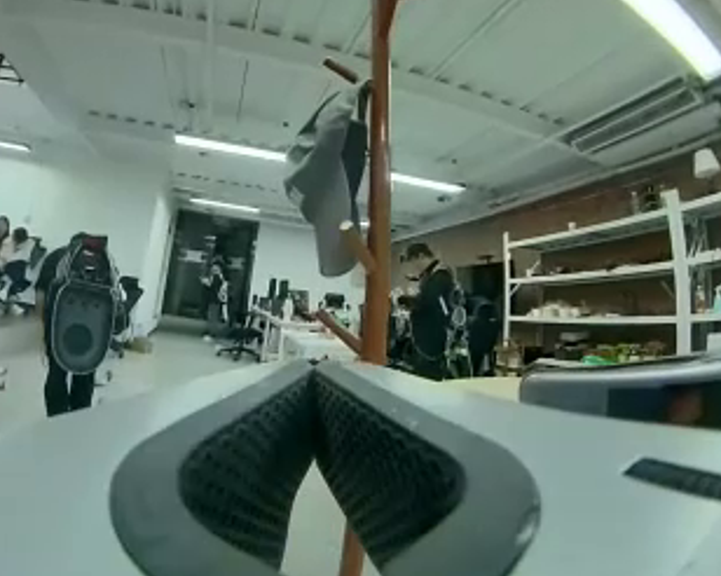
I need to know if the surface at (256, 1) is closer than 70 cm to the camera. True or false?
false

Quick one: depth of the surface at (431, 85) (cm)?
About 241.6 cm.

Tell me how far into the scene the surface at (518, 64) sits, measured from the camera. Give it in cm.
Somewhere near 218.4 cm.

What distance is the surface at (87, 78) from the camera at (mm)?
Around 2316 mm.

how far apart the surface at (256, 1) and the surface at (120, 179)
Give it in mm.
3035 mm

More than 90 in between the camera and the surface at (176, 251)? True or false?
true

